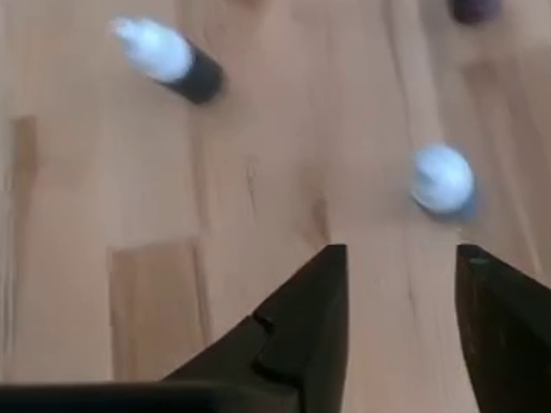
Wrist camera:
The side-to-side move that centers the gripper on the white-capped bottle is 1.4 centimeters right.
Looking down the gripper's axis, the fingertips are behind the white-capped bottle by 3.8 centimeters.
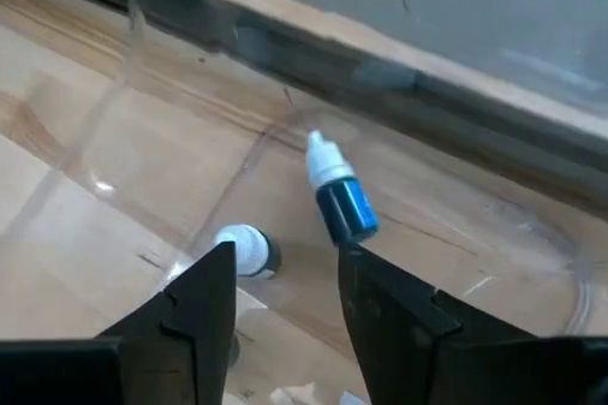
The side-to-side move that centers the gripper on the blue bottle at (341, 197) is 2.3 centimeters right.
Looking down the gripper's axis, the fingertips are behind the blue bottle at (341, 197) by 3.9 centimeters.
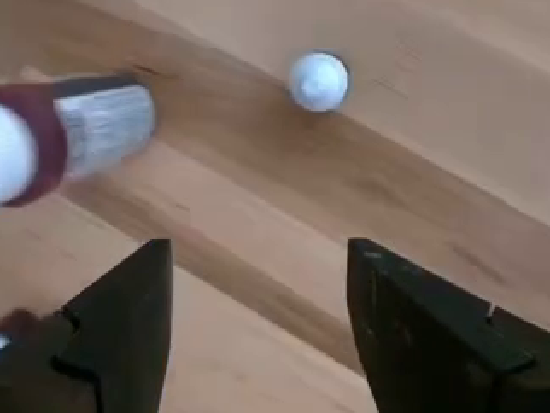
The side-to-side move that centers the gripper on the pink-tipped red food coloring bottle at (7, 145) is 6.0 centimeters left.
Looking down the gripper's axis, the fingertips are behind the pink-tipped red food coloring bottle at (7, 145) by 3.5 centimeters.
